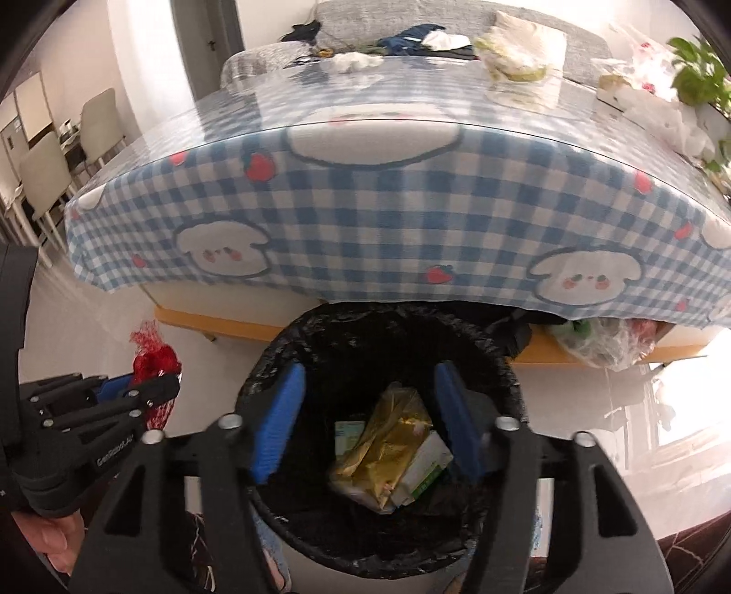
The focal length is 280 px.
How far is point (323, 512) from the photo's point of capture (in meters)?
0.25

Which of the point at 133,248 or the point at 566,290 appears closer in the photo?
the point at 566,290

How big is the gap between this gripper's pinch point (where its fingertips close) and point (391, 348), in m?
0.22

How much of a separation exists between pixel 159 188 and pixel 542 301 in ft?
1.19

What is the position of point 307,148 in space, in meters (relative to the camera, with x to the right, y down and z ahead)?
(-0.039, -0.090, 0.151)

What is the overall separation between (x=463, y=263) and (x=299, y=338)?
0.18 metres

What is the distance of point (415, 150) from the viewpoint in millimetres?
143

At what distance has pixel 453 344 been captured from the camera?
0.974 ft

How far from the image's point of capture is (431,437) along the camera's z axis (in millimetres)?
366

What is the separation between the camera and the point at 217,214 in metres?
0.20

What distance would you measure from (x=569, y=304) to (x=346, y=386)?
12.18 inches

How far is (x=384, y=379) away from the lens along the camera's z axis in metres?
0.42

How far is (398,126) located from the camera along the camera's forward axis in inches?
5.40

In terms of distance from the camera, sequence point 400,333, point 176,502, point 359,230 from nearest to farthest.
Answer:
1. point 176,502
2. point 359,230
3. point 400,333

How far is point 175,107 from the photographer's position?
1800mm

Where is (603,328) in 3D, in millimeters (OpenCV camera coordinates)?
(305, 41, 279)

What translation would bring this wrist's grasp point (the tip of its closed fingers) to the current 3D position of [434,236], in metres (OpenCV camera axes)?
(0.043, -0.079, 0.063)

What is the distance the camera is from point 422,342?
0.32m

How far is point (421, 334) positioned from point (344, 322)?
0.09m

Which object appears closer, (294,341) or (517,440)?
(517,440)

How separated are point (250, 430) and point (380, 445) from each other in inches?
13.10

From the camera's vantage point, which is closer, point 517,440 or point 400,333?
point 517,440

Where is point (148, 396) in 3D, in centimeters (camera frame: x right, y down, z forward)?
(-13.5, 6.0, 12.2)

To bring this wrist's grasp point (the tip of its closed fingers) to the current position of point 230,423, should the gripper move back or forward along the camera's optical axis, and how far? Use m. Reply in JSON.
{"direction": "back", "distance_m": 0.053}

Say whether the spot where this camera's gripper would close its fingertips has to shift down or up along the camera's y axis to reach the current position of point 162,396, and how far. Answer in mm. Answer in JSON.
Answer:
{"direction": "down", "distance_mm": 27}

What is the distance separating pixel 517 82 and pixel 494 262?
26.3 centimetres

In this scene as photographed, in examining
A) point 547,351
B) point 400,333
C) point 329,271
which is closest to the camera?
point 329,271
